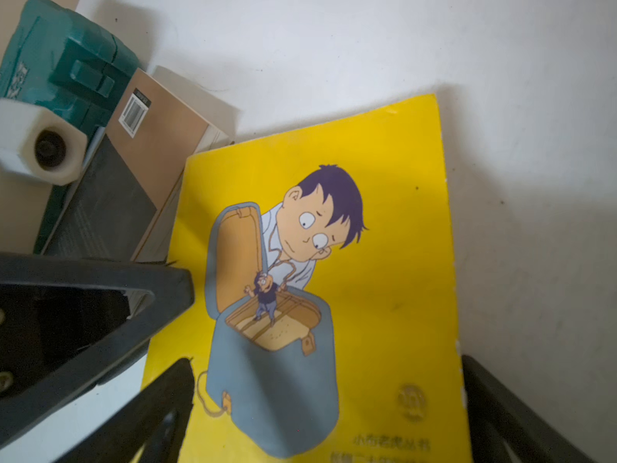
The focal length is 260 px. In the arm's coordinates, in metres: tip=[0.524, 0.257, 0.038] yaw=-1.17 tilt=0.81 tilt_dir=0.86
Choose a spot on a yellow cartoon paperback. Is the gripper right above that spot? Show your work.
Yellow cartoon paperback: pixel (382, 223)
Spot straight below the gripper: (319, 374)
Offset right in the picture ≈ 0.025 m
Offset up in the picture ≈ 0.051 m
Picture right, in the arm's axes = (cos(yaw), sin(yaw)) = (cos(-1.17), sin(-1.17)) = (0.390, -0.921)
Picture up, in the arm's axes = (-sin(yaw), cos(yaw)) = (0.921, 0.390)
Move = offset right × picture right + offset up × picture up = 0.025 × (0.390, -0.921) + 0.051 × (0.921, 0.390) = (0.057, -0.003) m
Target = tip + move = (0.524, 0.257) + (0.057, -0.003) = (0.581, 0.254) m
Length of the move = √(0.057² + (-0.003)²) = 0.057 m
Lined up (within 0.02 m)? 0.057 ≥ 0.02, so no
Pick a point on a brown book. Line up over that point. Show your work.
Brown book: pixel (157, 132)
Spot straight below the gripper: (319, 374)
Offset right in the picture ≈ -0.134 m
Offset up in the picture ≈ 0.133 m
Picture right, in the arm's axes = (cos(yaw), sin(yaw)) = (cos(-1.17), sin(-1.17)) = (0.390, -0.921)
Picture up, in the arm's axes = (-sin(yaw), cos(yaw)) = (0.921, 0.390)
Move = offset right × picture right + offset up × picture up = -0.134 × (0.390, -0.921) + 0.133 × (0.921, 0.390) = (0.070, 0.175) m
Target = tip + move = (0.524, 0.257) + (0.070, 0.175) = (0.594, 0.432) m
Length of the move = √(0.070² + 0.175²) = 0.188 m
Lined up already (within 0.02 m)? 0.188 ≥ 0.02, so no
